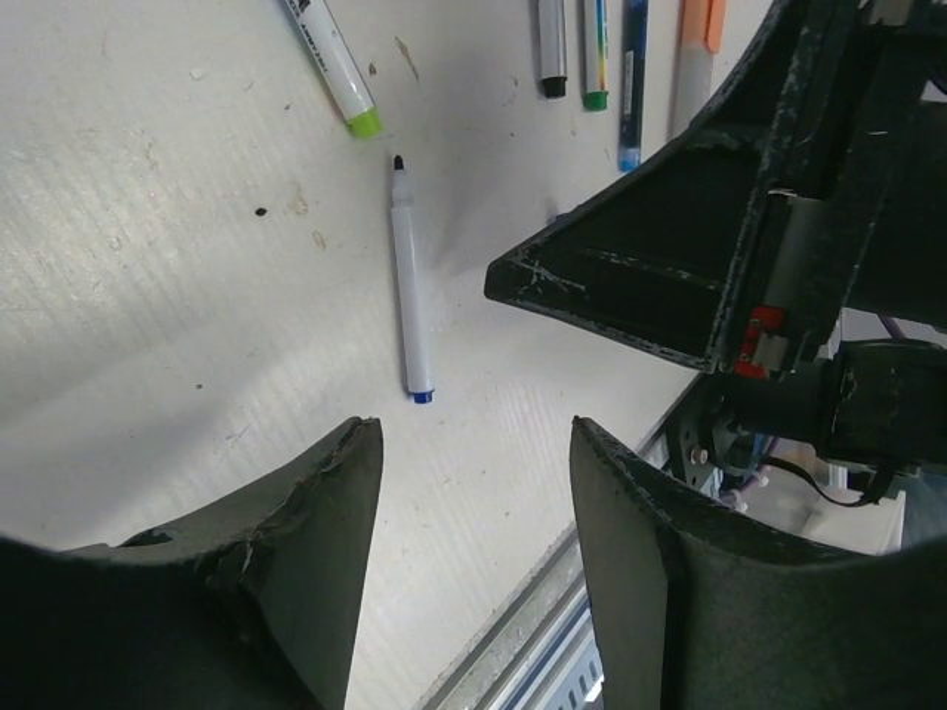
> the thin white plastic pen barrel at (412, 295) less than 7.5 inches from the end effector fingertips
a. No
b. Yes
b
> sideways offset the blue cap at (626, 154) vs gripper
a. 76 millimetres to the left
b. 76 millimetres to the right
b
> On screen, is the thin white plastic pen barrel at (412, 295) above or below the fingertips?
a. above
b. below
a
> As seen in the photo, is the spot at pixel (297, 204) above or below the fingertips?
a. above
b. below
a
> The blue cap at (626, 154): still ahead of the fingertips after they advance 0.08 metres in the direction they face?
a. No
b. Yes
b
